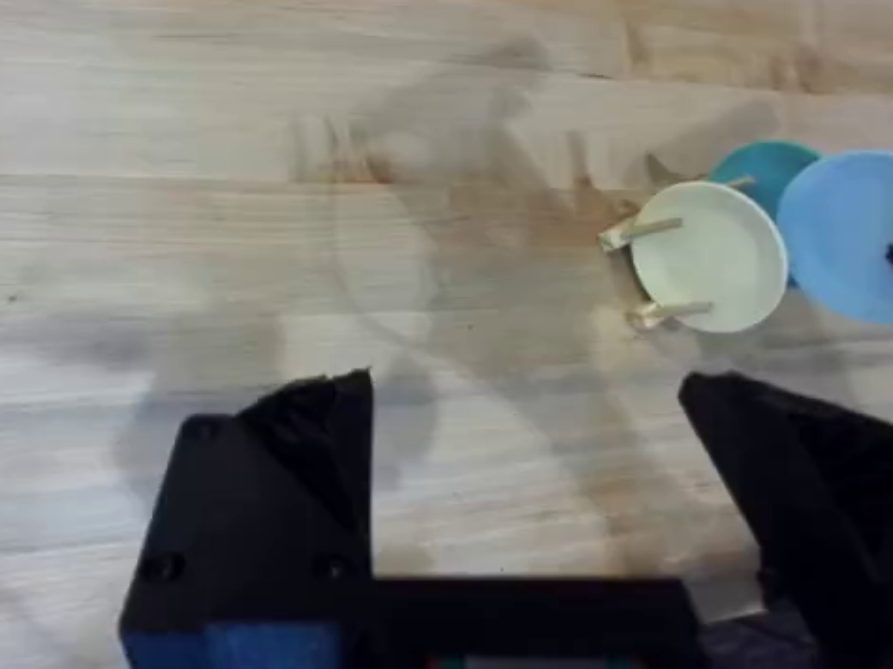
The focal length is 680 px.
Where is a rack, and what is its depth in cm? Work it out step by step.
Position in the image: (642, 275)
Edges: (667, 188), (733, 332)
Size in pixels = √((733 - 667)² + (332 - 188)²) = 158 px
True size ≈ 11.4 cm
Depth = focal length · true size / size in pixels = 680 · 11.4 / 158 = 49.1 cm
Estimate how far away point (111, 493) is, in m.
0.427
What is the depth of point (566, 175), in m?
0.535
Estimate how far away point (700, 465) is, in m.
0.568
